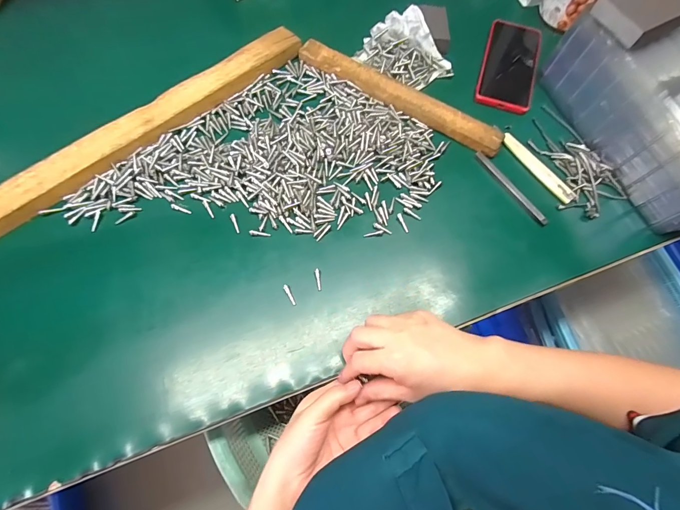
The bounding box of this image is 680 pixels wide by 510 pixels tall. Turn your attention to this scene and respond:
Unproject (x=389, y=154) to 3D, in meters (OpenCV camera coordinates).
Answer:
(0.063, -0.131, 0.456)

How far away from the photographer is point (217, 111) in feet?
1.529

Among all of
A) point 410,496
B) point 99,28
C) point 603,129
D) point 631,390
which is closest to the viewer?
point 410,496

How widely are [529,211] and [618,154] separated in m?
0.139

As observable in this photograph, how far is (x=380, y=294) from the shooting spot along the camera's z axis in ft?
1.310

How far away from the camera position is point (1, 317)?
356 mm

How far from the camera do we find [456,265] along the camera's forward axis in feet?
1.370

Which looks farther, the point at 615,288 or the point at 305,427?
the point at 615,288

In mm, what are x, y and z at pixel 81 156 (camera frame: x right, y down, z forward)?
(-298, -114, 406)

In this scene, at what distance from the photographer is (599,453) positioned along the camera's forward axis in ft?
0.659

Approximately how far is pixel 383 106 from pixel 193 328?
0.373 metres

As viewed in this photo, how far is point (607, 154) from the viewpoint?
1.524ft

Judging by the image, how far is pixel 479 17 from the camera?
1.970 feet

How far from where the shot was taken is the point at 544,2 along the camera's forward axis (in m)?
0.538

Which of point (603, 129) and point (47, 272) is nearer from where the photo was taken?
point (47, 272)

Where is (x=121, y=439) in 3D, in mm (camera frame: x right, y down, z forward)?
(-206, 174, 332)

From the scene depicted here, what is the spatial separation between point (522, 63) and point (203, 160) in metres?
0.567

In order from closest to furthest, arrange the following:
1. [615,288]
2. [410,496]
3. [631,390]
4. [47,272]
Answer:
[410,496] < [631,390] < [47,272] < [615,288]

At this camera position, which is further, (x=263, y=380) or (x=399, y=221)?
(x=399, y=221)

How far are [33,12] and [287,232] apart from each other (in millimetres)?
532

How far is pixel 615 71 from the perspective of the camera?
41.1 cm

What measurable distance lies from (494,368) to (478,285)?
0.418 ft

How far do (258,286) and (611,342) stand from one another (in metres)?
0.678
